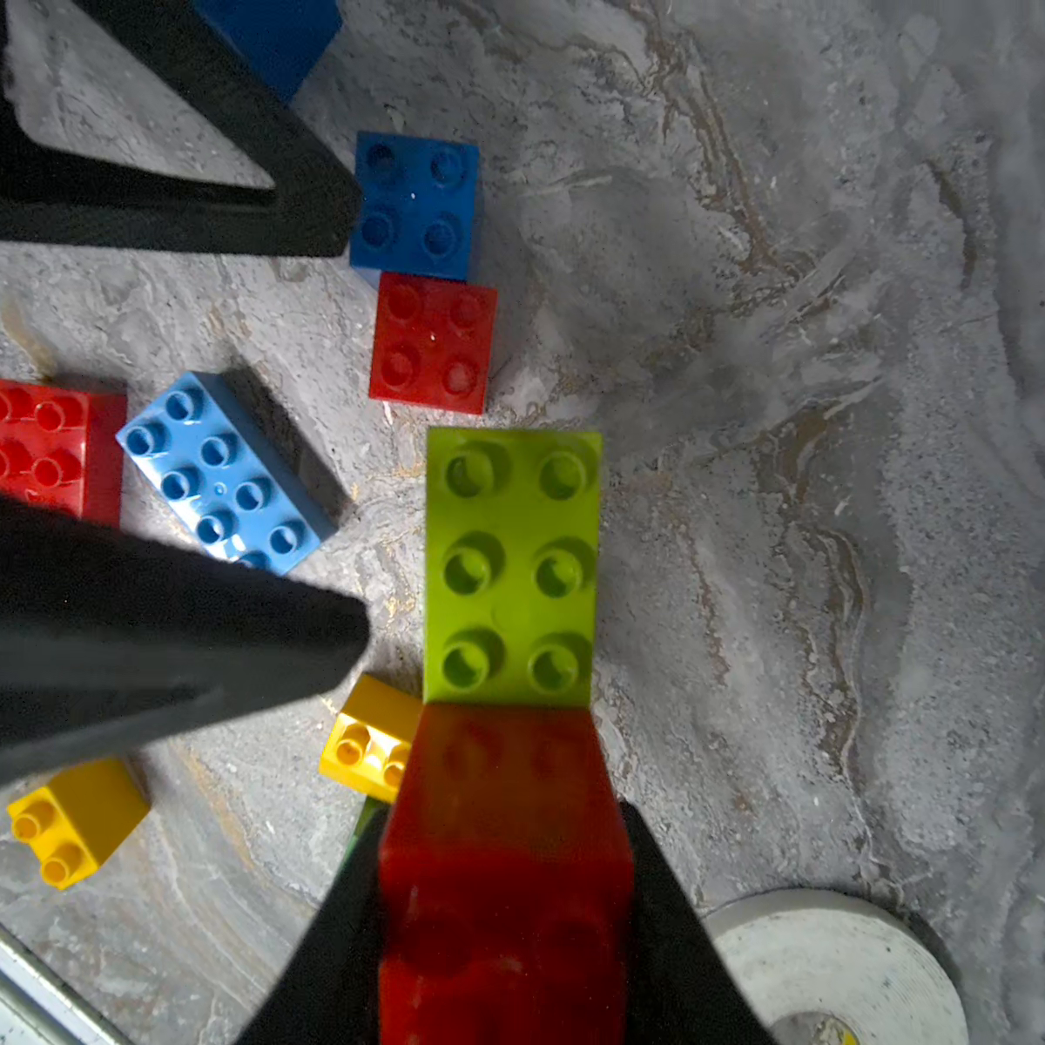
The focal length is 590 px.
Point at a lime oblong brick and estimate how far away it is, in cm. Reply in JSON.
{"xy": [513, 564], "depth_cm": 10.8}
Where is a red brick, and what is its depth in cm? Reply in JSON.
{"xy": [504, 840], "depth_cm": 7.5}
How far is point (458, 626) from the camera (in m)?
0.109
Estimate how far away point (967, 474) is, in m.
0.190
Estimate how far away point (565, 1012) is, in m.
0.073
